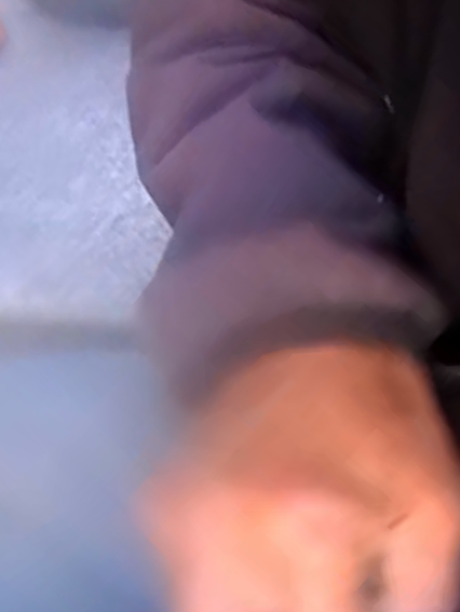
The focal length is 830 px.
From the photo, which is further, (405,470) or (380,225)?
(380,225)

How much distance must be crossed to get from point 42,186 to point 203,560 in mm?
777

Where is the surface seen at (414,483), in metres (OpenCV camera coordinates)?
(0.047, 0.046, 0.215)

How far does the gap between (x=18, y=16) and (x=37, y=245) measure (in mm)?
526

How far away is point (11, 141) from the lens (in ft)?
3.276

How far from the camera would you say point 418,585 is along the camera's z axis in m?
0.213

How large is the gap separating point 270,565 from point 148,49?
0.732 feet

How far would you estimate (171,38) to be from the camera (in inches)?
13.22

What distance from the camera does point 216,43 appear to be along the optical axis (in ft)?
1.039

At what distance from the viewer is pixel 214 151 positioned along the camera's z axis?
0.284 meters

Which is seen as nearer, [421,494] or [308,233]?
[421,494]

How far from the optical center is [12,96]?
1089mm

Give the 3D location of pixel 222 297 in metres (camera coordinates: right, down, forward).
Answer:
(-0.002, -0.002, 0.235)

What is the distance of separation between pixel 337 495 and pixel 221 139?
0.440ft

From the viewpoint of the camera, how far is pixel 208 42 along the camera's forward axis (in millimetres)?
319

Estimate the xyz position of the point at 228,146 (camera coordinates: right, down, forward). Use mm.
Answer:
(-1, -53, 282)

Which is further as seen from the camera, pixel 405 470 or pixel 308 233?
pixel 308 233

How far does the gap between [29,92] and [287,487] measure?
99.5 cm

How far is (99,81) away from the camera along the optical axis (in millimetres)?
1113

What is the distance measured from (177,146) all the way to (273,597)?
0.164 m

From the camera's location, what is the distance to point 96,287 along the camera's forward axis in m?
0.799
